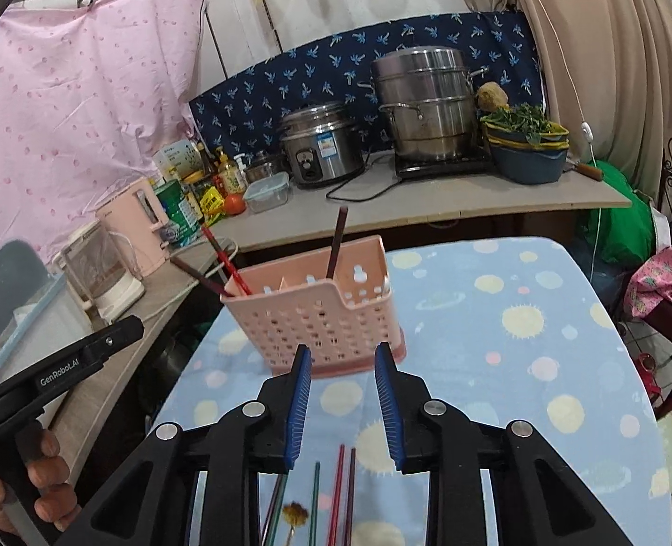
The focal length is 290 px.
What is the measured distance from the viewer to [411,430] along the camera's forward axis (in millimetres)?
70

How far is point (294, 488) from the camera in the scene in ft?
0.798

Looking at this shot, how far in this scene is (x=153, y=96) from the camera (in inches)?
32.37

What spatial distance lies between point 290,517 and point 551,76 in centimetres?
129.5

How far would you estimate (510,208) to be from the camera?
53.4cm

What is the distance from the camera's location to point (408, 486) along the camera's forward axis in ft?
0.712

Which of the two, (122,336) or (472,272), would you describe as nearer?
(122,336)

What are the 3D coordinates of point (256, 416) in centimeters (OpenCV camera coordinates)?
(-2.3, 4.0, 7.3)

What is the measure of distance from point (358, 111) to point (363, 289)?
92.3cm

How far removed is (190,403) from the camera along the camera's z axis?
380mm

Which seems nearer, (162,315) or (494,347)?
(494,347)

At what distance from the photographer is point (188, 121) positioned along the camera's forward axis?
107.9cm

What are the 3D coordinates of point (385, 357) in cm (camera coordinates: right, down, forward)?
(1.9, 3.2, 10.7)

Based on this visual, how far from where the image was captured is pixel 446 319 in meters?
0.379

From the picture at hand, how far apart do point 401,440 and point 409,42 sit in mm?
1174

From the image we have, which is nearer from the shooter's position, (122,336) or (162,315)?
(122,336)

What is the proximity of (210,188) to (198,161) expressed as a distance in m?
0.283

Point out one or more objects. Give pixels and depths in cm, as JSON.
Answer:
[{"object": "gold spoon", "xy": [294, 516], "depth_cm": 21.1}, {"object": "red chopstick", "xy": [228, 263], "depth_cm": 35.1}, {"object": "pink perforated utensil holder", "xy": [317, 319], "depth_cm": 30.9}]
